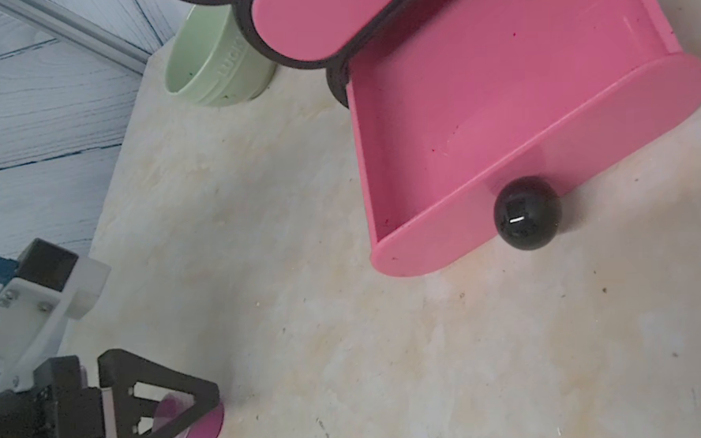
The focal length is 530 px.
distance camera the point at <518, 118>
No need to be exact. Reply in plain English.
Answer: From the lens, the point at <518, 118> is about 0.26 m away.
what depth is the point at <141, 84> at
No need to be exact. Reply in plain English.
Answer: Measured from the camera, the point at <141, 84> is 0.81 m away.
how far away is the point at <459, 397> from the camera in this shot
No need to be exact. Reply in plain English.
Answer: The depth of the point at <459, 397> is 0.25 m.
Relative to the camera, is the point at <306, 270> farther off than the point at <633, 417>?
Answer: Yes
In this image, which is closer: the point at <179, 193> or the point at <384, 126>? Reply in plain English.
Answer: Comparing the point at <179, 193> and the point at <384, 126>, the smaller distance from the camera belongs to the point at <384, 126>.
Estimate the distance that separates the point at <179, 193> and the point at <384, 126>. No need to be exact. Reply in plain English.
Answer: The vector from the point at <179, 193> to the point at <384, 126> has a length of 0.34 m.
